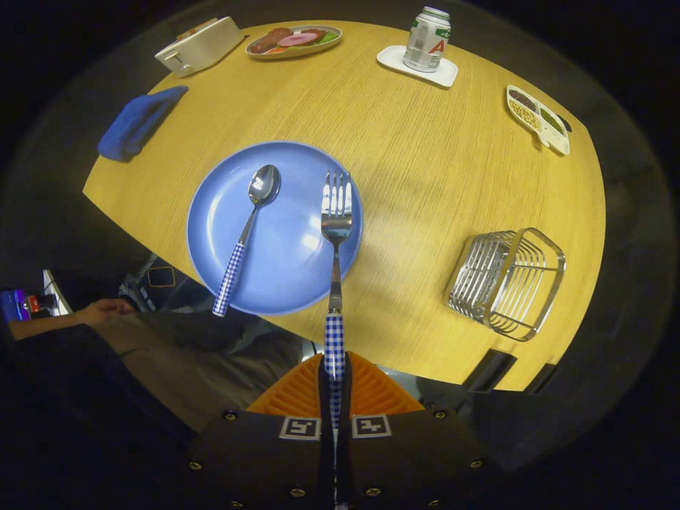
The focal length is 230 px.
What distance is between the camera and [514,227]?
248 mm

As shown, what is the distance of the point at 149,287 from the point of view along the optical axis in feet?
2.404

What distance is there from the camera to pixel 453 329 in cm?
25.1

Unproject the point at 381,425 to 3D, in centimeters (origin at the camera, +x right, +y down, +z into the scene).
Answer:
(1.5, 6.6, 5.8)

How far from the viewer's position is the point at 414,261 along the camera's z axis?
10.03 inches

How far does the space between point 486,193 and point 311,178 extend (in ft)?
0.739

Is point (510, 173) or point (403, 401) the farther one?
point (510, 173)

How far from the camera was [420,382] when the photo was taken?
1050 millimetres

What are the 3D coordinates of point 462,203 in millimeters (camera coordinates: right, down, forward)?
(151, -74, 253)

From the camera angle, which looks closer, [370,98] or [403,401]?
[403,401]

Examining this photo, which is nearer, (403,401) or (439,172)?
(403,401)

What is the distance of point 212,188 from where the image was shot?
24.5 centimetres

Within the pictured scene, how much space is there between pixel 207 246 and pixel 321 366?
22.1 cm

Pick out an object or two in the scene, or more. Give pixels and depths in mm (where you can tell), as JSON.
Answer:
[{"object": "plate", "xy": [218, 234], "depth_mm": 257}, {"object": "wire cutlery holder", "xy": [507, 283]}, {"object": "fork", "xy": [336, 234]}]

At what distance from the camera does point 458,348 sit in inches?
9.83

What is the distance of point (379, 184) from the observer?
0.259 meters

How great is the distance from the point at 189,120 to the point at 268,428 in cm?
47.4

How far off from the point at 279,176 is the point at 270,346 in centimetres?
38.9
